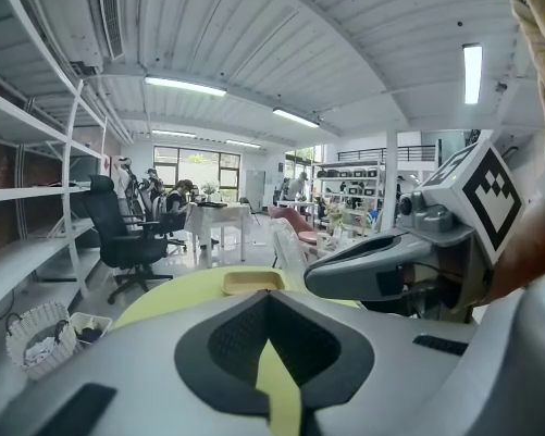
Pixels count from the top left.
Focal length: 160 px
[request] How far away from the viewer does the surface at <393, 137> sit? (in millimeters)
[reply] 3266 mm
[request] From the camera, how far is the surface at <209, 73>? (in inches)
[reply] 81.0 in
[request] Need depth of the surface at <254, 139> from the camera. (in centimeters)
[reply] 492.6 cm
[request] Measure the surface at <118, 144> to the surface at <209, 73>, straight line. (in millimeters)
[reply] 4141 mm
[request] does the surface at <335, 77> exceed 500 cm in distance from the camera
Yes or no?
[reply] no
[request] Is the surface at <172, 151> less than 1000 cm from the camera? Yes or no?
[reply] yes
